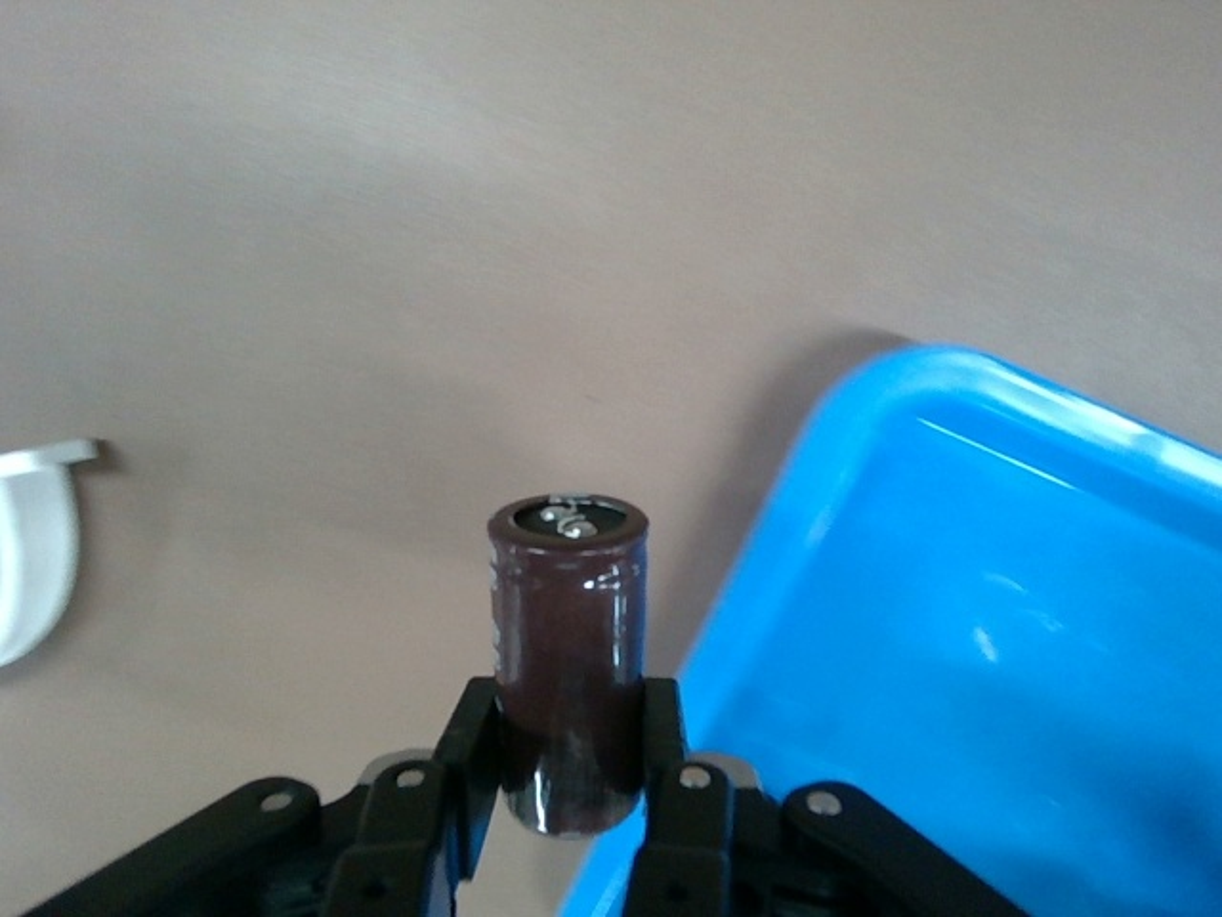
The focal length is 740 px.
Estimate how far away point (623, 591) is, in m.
0.130
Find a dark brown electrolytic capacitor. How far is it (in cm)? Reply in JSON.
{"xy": [569, 549], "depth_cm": 12.6}
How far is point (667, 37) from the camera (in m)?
0.218
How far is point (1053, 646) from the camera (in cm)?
24.1
